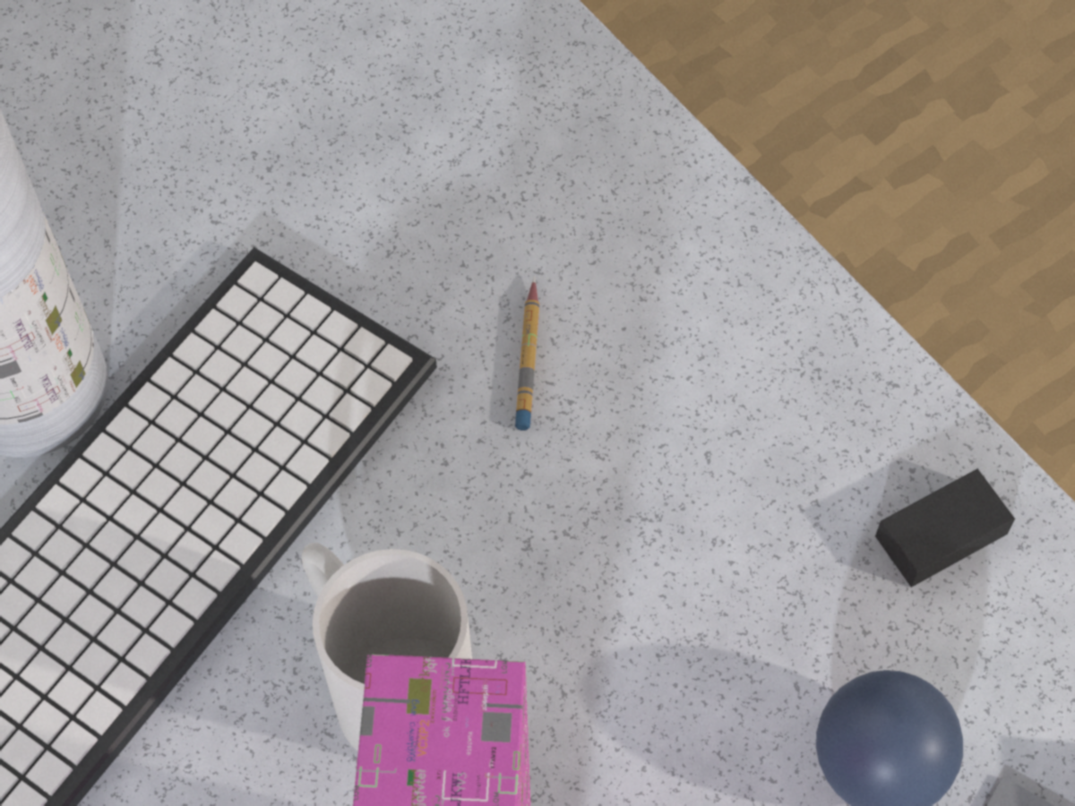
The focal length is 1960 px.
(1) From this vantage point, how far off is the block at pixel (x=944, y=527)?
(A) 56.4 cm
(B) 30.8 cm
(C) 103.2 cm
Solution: C
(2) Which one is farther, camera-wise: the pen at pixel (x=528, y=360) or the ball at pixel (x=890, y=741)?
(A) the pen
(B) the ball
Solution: A
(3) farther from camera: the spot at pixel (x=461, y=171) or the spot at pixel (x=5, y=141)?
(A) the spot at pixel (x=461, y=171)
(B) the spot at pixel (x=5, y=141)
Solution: A
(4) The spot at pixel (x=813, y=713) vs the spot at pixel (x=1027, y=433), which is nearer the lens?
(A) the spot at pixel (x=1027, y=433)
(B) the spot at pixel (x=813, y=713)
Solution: B
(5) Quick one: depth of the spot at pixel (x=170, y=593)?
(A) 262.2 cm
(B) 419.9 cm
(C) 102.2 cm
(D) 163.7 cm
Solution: C
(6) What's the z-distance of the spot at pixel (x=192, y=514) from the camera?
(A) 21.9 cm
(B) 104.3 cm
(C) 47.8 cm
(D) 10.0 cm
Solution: B
